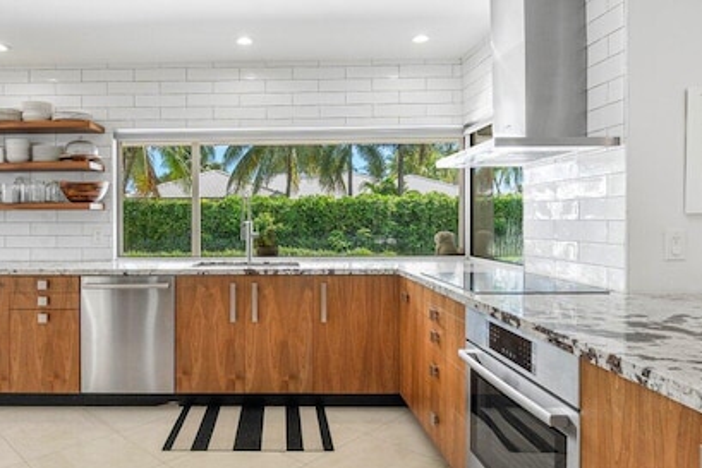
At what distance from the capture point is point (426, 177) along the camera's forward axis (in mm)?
4347

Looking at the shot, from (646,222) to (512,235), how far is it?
3.80ft

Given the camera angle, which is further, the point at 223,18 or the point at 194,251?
the point at 194,251

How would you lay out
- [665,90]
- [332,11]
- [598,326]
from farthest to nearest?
[332,11] → [665,90] → [598,326]

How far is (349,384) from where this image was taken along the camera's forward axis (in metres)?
3.45

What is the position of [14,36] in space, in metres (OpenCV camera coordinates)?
(-2.24, -1.32, 3.26)

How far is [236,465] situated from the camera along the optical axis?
255 cm

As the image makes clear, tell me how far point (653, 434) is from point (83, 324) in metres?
3.14

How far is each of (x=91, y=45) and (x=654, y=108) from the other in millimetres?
3330

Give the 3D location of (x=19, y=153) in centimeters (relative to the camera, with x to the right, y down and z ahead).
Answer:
(-243, -60, 358)

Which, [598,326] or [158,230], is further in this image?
[158,230]

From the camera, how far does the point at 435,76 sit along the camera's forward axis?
4172mm

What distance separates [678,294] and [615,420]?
117 cm

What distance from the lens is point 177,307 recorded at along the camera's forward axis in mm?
3324

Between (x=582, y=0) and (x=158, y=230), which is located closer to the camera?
(x=582, y=0)

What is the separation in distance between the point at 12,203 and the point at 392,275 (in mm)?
2779

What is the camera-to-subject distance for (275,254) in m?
4.11

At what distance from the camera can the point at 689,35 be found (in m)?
2.35

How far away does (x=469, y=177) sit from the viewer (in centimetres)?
425

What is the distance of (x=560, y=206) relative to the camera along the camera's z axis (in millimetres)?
2764

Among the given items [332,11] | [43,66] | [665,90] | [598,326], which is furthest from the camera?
[43,66]

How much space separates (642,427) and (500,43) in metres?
2.07

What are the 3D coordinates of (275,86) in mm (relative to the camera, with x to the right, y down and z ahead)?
(-592, -1131, 4026)
